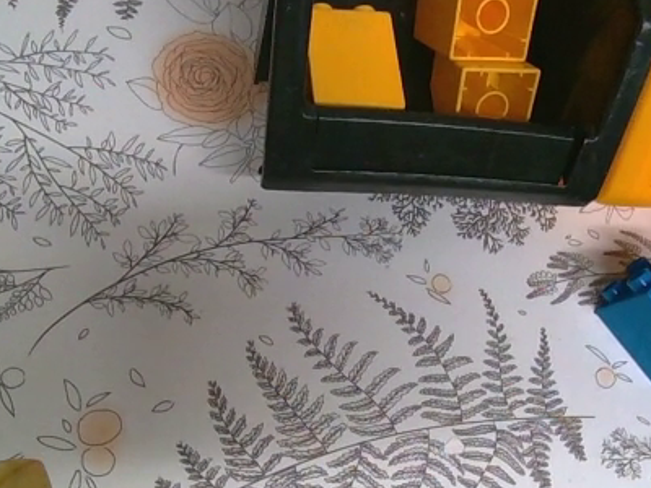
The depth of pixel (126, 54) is 9 inches.
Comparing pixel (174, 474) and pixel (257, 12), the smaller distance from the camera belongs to pixel (174, 474).
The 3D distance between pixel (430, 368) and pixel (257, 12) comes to 6 inches.
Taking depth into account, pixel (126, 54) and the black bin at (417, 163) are 5 inches apart.
